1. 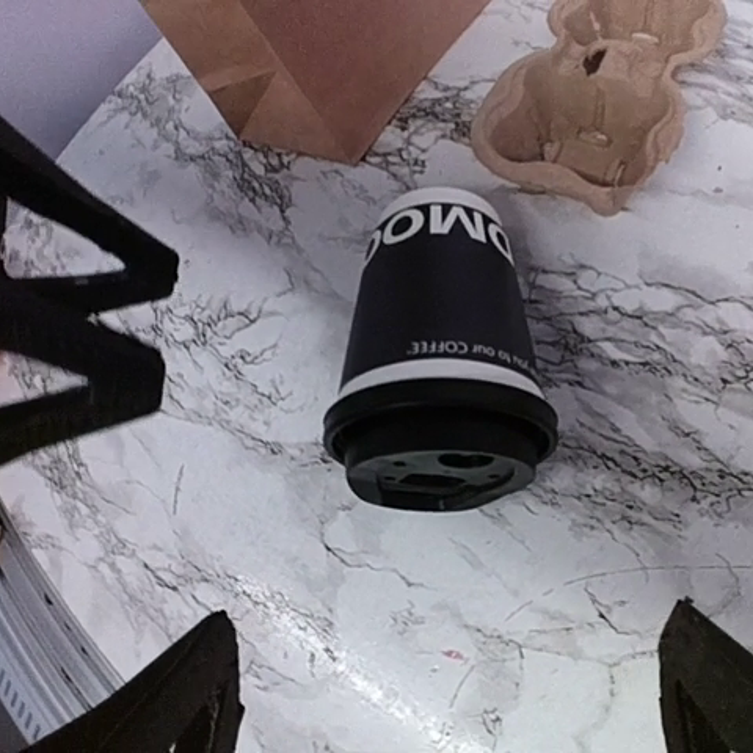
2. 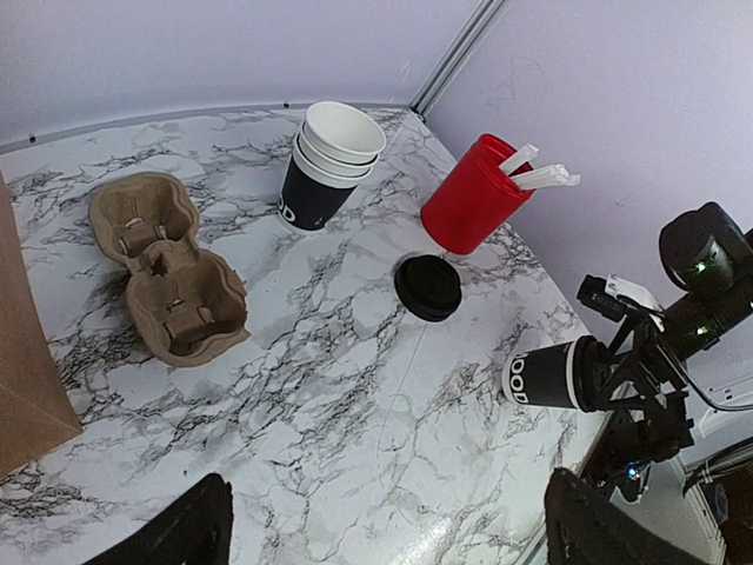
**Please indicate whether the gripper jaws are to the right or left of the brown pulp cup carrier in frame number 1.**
left

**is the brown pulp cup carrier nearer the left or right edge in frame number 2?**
left

